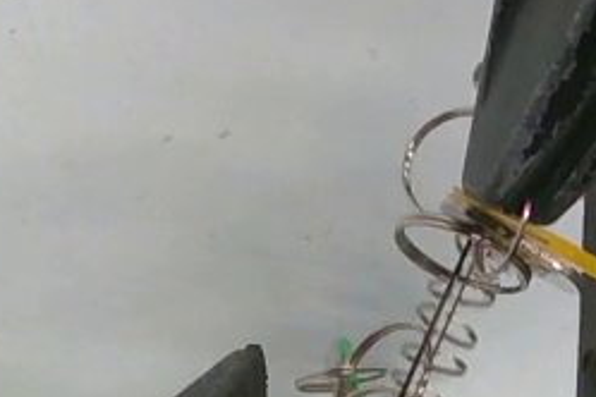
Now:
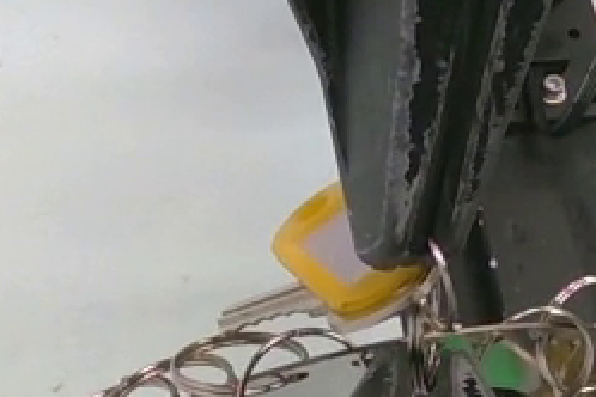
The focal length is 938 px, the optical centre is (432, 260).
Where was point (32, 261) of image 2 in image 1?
out of view
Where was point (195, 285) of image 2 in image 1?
[381, 61]
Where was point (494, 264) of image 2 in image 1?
out of view
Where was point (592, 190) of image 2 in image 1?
out of view
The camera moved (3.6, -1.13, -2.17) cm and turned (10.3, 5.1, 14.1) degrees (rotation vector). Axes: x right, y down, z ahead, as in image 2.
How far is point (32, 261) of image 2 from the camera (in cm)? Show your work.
In image 1: out of view, so can't triangulate
Estimated depth: about 38.1 cm
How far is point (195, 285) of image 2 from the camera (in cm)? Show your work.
In image 1: (381, 61)
Lens distortion: small
With the camera's turn undone = (381, 61) rotated by (-10.3, -5.1, -14.1) degrees = (273, 258)
Parallax in x = 273 - 195 = 78 px
Pixels from centre = 273 - 432 = -159 px
Depth = (focal length * move right - pixels from centre * move ahead) / parallax = (938 * 3.6 - (-159) * (-2.17)) / 78 = (3376.8 - 345.03) / 78 = 3031.77 / 78 = 38.9 cm
